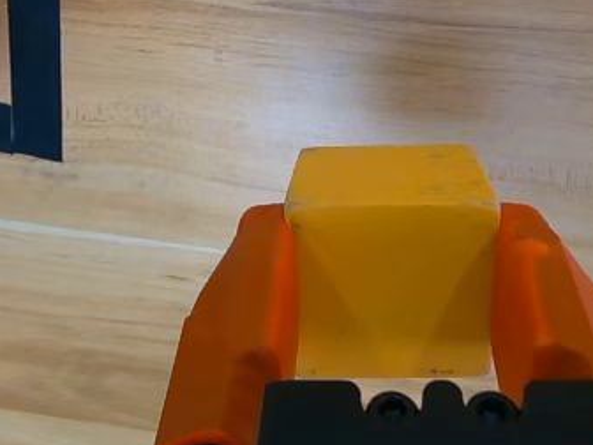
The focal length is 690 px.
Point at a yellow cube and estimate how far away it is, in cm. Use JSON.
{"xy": [392, 221], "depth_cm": 13.2}
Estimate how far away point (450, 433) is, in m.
0.076
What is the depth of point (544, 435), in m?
0.076
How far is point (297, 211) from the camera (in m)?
0.133
